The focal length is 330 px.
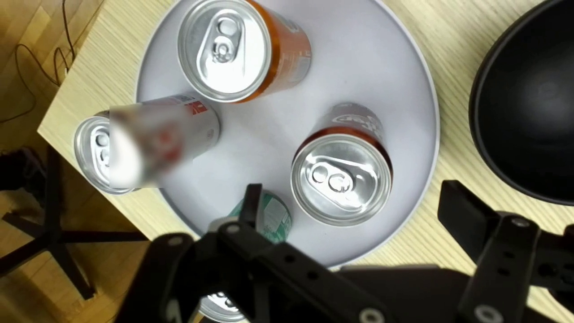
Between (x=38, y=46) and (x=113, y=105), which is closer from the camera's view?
(x=113, y=105)

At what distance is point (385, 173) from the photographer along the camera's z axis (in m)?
0.170

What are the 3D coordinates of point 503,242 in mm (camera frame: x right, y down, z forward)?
(62, 25, 95)

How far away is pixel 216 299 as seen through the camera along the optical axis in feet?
0.746

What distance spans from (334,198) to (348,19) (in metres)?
0.141

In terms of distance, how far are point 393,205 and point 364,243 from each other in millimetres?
45

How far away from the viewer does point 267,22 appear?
6.48 inches

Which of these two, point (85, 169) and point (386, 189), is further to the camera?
point (85, 169)

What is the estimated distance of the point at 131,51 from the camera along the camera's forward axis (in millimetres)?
305

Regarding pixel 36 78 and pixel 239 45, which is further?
pixel 36 78

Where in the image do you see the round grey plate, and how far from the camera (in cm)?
(399, 67), 24.3 cm

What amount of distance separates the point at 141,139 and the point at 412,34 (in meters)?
0.204

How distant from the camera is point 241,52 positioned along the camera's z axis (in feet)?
0.558

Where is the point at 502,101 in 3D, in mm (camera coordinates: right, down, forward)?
(146, -39, 225)

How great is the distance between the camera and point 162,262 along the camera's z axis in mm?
94

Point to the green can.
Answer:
(276,215)

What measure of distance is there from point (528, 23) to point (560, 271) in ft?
0.432

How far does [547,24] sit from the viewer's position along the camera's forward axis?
0.197 meters

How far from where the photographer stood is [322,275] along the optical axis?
82 millimetres

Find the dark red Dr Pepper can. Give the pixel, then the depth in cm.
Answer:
[341, 179], 17.7 cm
